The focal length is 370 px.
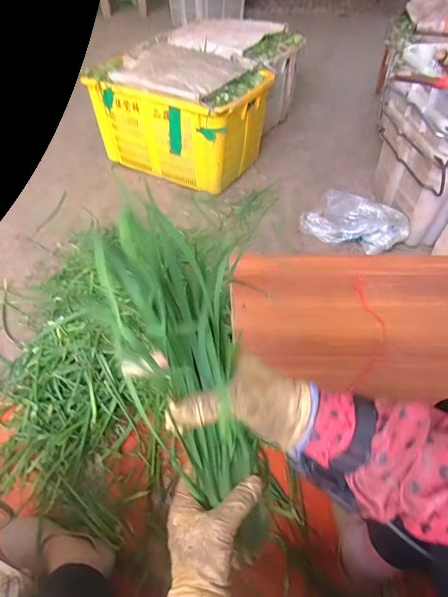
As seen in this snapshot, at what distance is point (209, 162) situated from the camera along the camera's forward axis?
1.487 m

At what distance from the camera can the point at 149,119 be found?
152.0cm

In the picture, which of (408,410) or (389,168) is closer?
(408,410)

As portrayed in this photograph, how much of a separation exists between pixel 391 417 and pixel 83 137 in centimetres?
231.6

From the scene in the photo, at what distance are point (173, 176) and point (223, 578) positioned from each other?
1569 mm

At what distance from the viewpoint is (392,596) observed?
2.156ft

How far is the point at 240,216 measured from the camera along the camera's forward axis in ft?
4.918

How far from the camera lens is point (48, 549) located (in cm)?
62.1

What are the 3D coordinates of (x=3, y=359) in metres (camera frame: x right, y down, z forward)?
(-0.601, 0.166, 1.000)

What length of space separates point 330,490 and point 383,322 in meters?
0.447

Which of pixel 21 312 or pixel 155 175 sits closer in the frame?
pixel 21 312

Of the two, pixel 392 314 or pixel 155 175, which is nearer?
pixel 392 314

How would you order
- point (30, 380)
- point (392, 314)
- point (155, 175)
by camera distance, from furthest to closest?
1. point (155, 175)
2. point (30, 380)
3. point (392, 314)

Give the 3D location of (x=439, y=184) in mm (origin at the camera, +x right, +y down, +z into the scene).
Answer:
(674, -358, 1151)

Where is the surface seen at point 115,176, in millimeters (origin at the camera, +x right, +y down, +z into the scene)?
(-526, -595, 1784)

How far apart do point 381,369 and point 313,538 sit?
1.209ft

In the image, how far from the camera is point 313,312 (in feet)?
2.341

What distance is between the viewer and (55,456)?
0.786 meters

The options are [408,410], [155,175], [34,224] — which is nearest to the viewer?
[408,410]

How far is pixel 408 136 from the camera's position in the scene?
1.274 m

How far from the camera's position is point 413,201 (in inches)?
50.03

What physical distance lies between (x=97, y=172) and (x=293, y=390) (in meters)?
1.835

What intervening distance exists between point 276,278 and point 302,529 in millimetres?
499
